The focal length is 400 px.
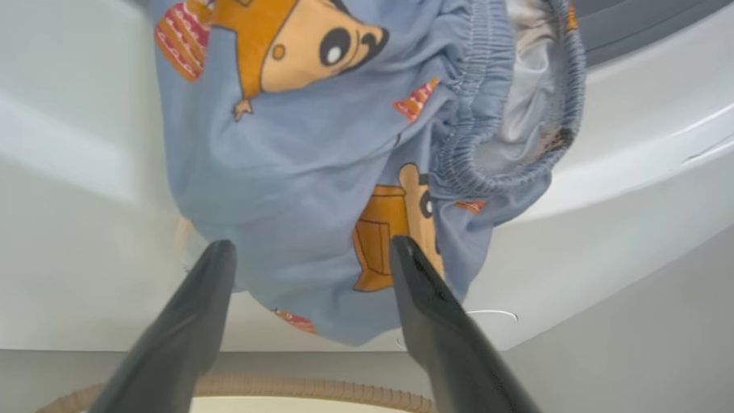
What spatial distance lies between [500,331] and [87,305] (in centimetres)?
37.2

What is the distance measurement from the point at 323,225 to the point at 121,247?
0.144 meters

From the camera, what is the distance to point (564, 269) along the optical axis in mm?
322

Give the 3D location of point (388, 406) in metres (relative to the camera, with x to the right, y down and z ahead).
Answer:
(0.013, 0.132, 0.273)

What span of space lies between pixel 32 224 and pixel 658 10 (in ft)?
0.914

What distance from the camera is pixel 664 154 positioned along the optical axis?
21.6 cm

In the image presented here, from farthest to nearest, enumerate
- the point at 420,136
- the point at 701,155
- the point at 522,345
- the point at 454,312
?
1. the point at 522,345
2. the point at 701,155
3. the point at 420,136
4. the point at 454,312

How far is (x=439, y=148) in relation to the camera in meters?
0.128

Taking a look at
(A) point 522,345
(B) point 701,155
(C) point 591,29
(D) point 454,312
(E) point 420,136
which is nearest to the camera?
(D) point 454,312

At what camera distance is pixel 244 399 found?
0.247 meters

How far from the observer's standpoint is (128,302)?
0.807 feet

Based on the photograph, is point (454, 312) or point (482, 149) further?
point (482, 149)

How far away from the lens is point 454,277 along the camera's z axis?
0.500 feet

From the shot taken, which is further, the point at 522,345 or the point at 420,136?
the point at 522,345

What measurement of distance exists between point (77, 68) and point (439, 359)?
147 mm

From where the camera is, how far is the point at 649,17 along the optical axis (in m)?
0.159

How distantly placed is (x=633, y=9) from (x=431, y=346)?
0.156 m

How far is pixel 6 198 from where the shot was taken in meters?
0.147

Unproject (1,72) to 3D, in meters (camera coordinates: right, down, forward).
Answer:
(-0.127, -0.046, 0.118)

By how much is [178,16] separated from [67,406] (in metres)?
0.202

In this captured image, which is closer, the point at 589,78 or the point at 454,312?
the point at 454,312

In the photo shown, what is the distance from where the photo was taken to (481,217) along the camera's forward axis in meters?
0.149

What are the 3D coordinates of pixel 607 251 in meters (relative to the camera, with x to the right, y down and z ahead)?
(0.171, 0.032, 0.305)
